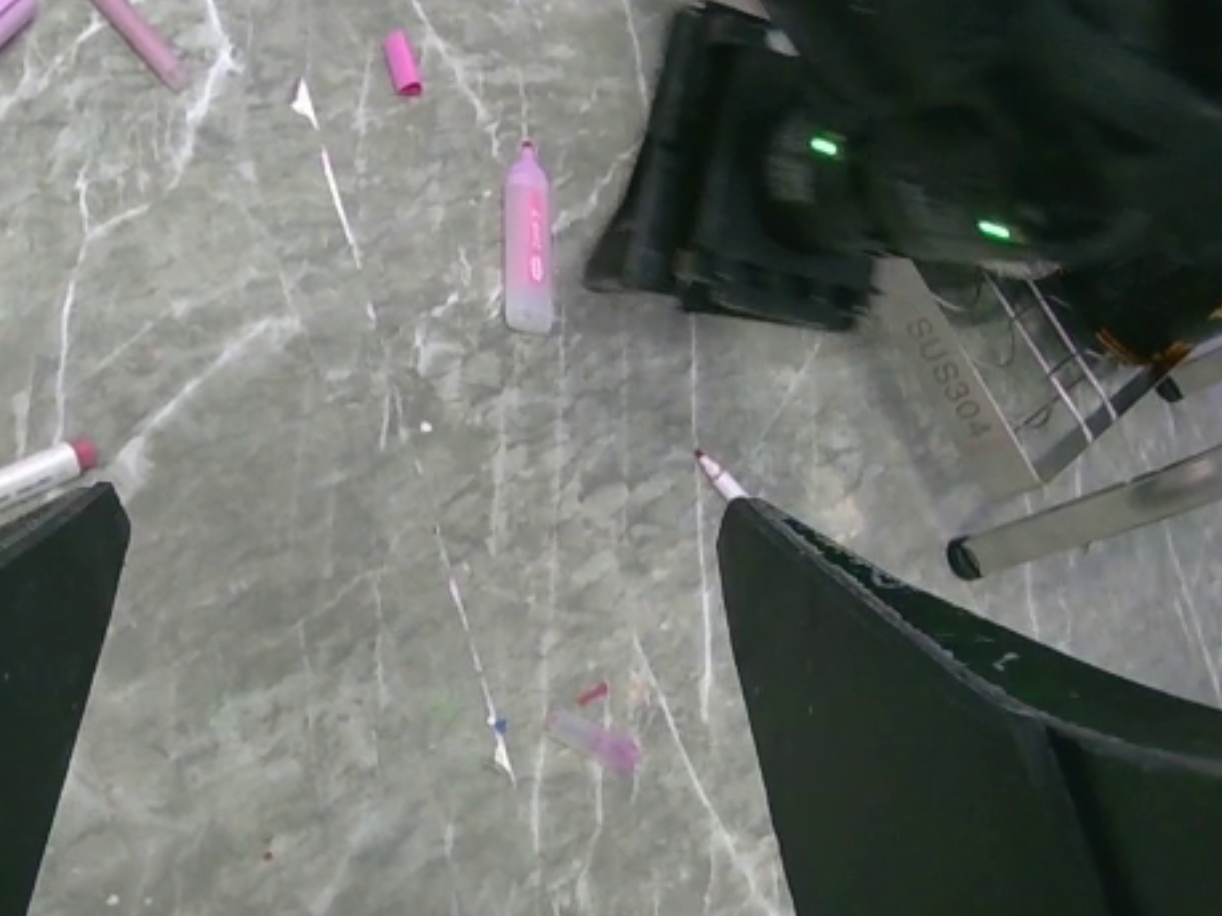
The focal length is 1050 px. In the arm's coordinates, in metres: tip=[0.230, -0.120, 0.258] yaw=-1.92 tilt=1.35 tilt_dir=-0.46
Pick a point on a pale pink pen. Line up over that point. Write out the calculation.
Pale pink pen: at (531, 291)
Spot straight below the gripper: (135, 725)
Offset right in the image ≈ 0.152 m
Offset up in the image ≈ 0.206 m
Image right, in the arm's axes = (cos(yaw), sin(yaw)) = (cos(-1.92), sin(-1.92)) = (-0.342, -0.940)
Image up, in the arm's axes = (-sin(yaw), cos(yaw)) = (0.940, -0.342)
Move = offset right × image right + offset up × image up = 0.152 × (-0.342, -0.940) + 0.206 × (0.940, -0.342) = (0.142, -0.213) m
Target = tip + move = (0.230, -0.120) + (0.142, -0.213) = (0.372, -0.333) m
Length of the move = √(0.142² + (-0.213)²) = 0.256 m
Lined up already (within 0.02 m)? 0.256 ≥ 0.02, so no
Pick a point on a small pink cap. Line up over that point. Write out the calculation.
Small pink cap: at (400, 59)
Spot straight below the gripper: (135, 725)
Offset right in the image ≈ 0.078 m
Offset up in the image ≈ 0.312 m
Image right, in the arm's axes = (cos(yaw), sin(yaw)) = (cos(-1.92), sin(-1.92)) = (-0.342, -0.940)
Image up, in the arm's axes = (-sin(yaw), cos(yaw)) = (0.940, -0.342)
Move = offset right × image right + offset up × image up = 0.078 × (-0.342, -0.940) + 0.312 × (0.940, -0.342) = (0.267, -0.180) m
Target = tip + move = (0.230, -0.120) + (0.267, -0.180) = (0.497, -0.300) m
Length of the move = √(0.267² + (-0.180)²) = 0.322 m
Lined up already (within 0.02 m)? 0.322 ≥ 0.02, so no
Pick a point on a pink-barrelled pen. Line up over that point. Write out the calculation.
Pink-barrelled pen: at (714, 472)
Spot straight below the gripper: (135, 725)
Offset right in the image ≈ 0.249 m
Offset up in the image ≈ 0.132 m
Image right, in the arm's axes = (cos(yaw), sin(yaw)) = (cos(-1.92), sin(-1.92)) = (-0.342, -0.940)
Image up, in the arm's axes = (-sin(yaw), cos(yaw)) = (0.940, -0.342)
Move = offset right × image right + offset up × image up = 0.249 × (-0.342, -0.940) + 0.132 × (0.940, -0.342) = (0.039, -0.279) m
Target = tip + move = (0.230, -0.120) + (0.039, -0.279) = (0.269, -0.399) m
Length of the move = √(0.039² + (-0.279)²) = 0.282 m
Lined up already (within 0.02 m)? 0.282 ≥ 0.02, so no
